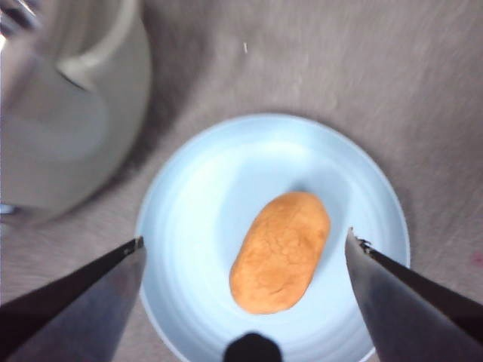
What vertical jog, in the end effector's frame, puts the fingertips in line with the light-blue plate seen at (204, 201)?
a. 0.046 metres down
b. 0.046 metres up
a
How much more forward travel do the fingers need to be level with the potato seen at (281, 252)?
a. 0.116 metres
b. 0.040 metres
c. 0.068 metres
c
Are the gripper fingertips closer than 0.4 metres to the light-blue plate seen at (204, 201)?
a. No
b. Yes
b
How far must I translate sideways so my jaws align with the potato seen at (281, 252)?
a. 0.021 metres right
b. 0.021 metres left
a
